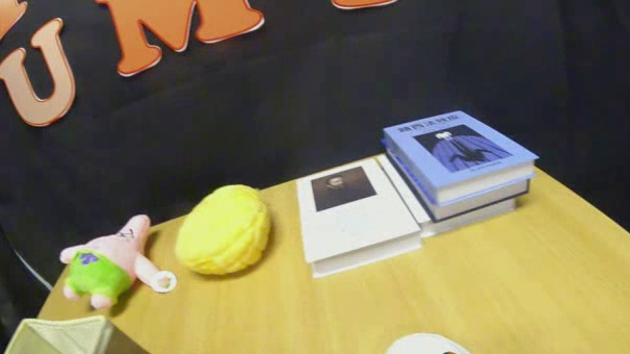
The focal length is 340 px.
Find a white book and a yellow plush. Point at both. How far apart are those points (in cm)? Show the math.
White book: at (358, 224), depth ~ 47.6 cm
Yellow plush: at (224, 231), depth ~ 45.6 cm
Difference in the image plane ~ 18.9 cm
Depth difference = 47.6 - 45.6 = 2.0 cm
Distance = sqrt(difference in the image plane**2 + depth difference**2) = sqrt(18.9**2 + 2.0**2) = 19.0 cm
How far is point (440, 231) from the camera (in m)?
0.467
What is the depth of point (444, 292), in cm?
37.6
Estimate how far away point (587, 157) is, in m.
0.761
